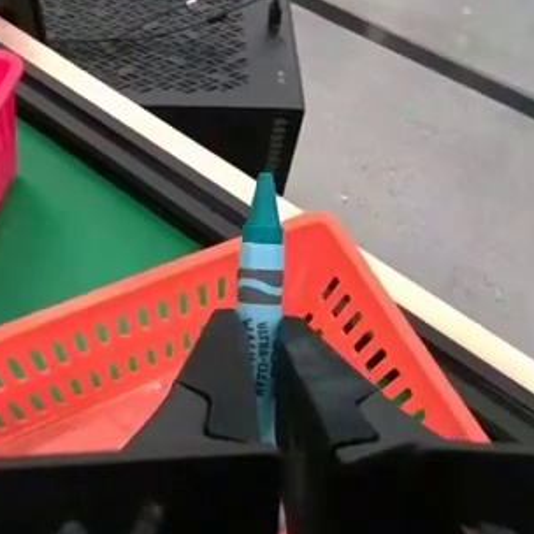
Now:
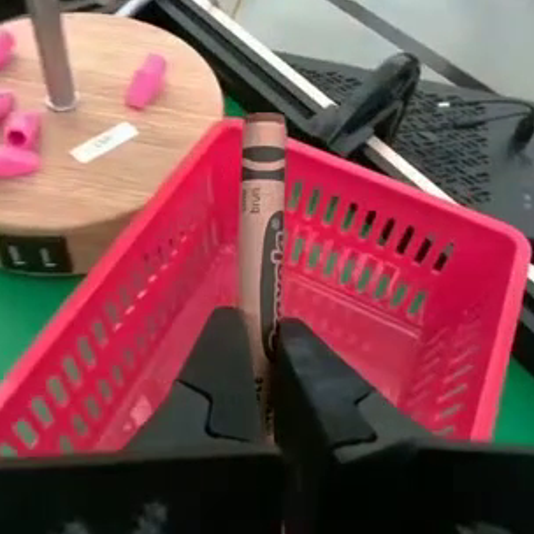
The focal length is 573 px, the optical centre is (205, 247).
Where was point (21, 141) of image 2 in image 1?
out of view
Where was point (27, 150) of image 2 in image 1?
out of view
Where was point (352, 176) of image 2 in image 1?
out of view
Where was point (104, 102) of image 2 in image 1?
out of view
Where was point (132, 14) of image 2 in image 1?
out of view
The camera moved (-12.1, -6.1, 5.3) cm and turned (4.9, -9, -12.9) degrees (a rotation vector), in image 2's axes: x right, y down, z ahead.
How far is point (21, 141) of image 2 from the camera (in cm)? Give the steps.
Same point in image 1: out of view, so can't triangulate
Depth: about 22.3 cm
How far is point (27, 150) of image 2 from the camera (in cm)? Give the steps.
Same point in image 1: out of view, so can't triangulate
Depth: about 22.0 cm
